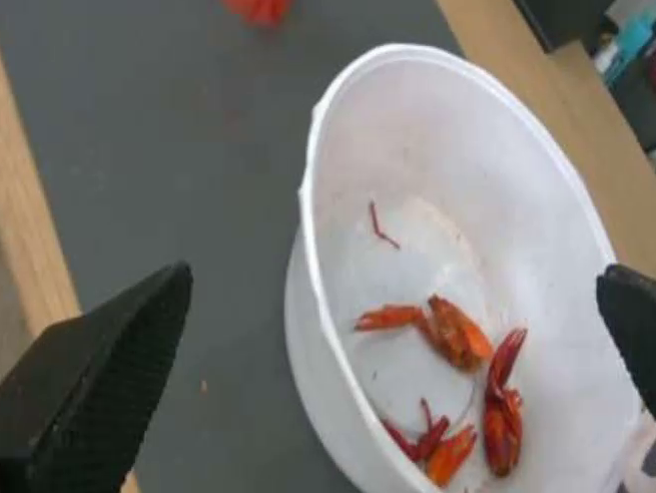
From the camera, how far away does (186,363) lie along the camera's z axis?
10.87 inches

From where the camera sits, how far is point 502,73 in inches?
21.00

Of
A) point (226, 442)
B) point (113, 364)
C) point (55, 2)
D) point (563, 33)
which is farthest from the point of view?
point (563, 33)

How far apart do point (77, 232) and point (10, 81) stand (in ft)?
0.270

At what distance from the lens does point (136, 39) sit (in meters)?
0.345

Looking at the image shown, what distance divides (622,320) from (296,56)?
0.335 metres

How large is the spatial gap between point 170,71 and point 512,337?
28.3cm

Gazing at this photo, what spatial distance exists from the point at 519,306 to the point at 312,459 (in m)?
0.186

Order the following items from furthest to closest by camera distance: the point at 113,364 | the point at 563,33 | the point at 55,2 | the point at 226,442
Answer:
the point at 563,33 > the point at 55,2 > the point at 226,442 > the point at 113,364

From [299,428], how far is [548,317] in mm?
193

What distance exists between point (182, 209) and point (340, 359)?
0.148 metres

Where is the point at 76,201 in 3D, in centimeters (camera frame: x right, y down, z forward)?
(-14.3, -1.9, 28.5)

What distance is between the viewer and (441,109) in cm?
34.3

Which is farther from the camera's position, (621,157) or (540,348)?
(621,157)

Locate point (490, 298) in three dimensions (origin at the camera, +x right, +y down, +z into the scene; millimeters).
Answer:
(128, 31, 377)

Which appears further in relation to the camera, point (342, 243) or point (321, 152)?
point (342, 243)

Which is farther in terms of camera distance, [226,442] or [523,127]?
[523,127]

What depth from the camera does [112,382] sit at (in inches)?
3.44

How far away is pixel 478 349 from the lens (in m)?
0.333

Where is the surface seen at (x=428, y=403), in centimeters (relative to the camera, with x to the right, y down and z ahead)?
(6.9, 8.1, 32.9)

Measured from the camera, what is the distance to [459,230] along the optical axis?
0.378m

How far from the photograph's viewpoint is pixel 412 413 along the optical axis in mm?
321

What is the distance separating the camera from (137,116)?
0.322 metres
